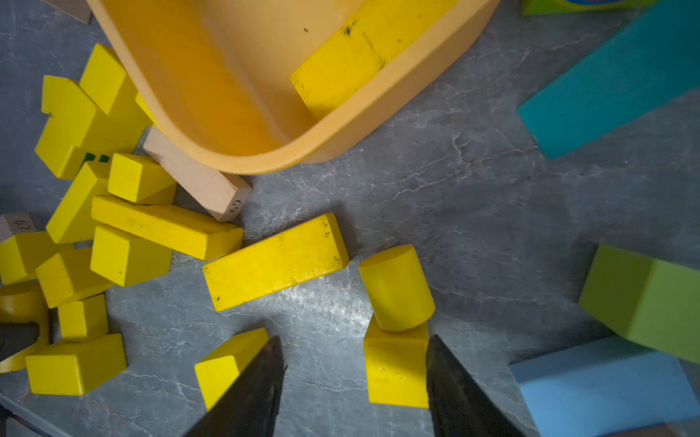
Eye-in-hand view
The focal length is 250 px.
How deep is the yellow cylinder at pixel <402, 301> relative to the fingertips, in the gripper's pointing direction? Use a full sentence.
The remaining forward travel before the fingers are even with the yellow cylinder at pixel <402, 301> is 21 mm.
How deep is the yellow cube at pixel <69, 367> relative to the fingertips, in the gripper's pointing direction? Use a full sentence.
The remaining forward travel before the fingers are even with the yellow cube at pixel <69, 367> is 44 mm.
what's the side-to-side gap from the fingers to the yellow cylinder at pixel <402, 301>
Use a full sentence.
The horizontal offset in the image from the tool tip to the yellow cylinder at pixel <402, 301> is 22 mm right.
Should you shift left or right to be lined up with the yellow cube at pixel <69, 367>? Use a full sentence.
Relative to the gripper, the yellow cube at pixel <69, 367> is on the left.
